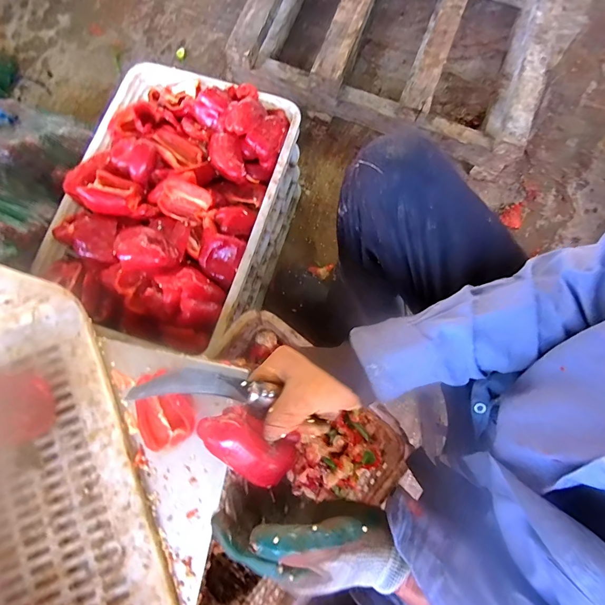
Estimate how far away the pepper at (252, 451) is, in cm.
35.5
